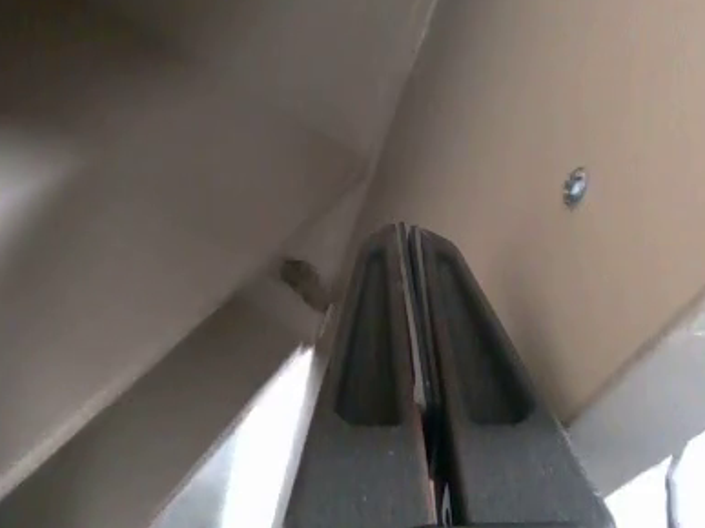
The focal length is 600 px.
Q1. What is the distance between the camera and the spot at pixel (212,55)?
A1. 52.5 cm

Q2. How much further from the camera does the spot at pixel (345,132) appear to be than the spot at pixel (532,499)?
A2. 44.2 cm

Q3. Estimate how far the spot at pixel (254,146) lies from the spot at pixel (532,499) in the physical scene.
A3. 44.7 cm

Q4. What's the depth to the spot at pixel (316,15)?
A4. 45.6 cm

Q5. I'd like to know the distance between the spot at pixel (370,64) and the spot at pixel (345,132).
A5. 6.7 cm

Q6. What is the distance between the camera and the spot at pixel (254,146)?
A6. 48.6 cm

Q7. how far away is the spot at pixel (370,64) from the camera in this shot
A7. 46.0 cm

